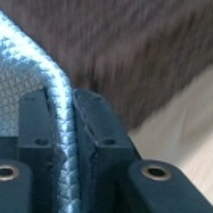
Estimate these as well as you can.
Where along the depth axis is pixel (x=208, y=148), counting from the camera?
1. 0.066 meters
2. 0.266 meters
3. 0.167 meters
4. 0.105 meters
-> 2.
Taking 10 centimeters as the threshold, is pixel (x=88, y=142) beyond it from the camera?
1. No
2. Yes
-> 1.
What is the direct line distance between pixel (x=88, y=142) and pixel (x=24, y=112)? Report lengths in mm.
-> 19 millimeters
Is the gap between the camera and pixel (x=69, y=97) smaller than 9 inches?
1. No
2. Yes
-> 2.
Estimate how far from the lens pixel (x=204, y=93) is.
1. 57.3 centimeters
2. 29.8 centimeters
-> 2.
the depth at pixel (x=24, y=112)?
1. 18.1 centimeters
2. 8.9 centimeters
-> 2.
